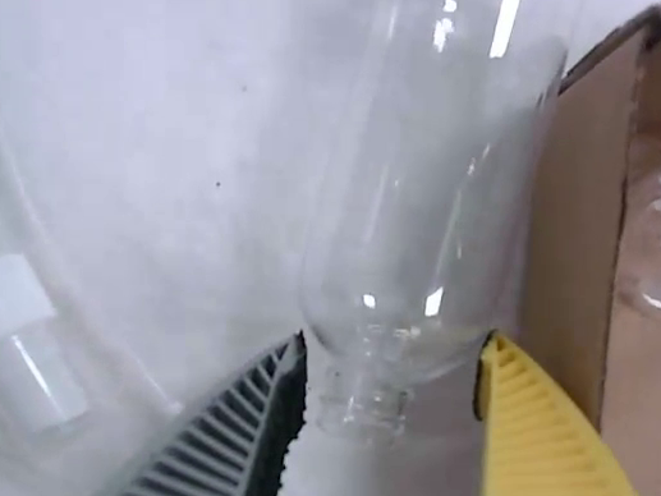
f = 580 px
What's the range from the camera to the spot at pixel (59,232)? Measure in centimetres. 14.5 cm
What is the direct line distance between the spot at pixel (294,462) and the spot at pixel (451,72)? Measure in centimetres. 10.8 cm
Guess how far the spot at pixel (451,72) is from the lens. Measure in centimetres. 15.4 cm
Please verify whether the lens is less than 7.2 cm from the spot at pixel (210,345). no
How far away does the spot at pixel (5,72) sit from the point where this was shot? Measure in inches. 5.9 in
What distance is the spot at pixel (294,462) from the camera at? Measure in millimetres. 140 mm
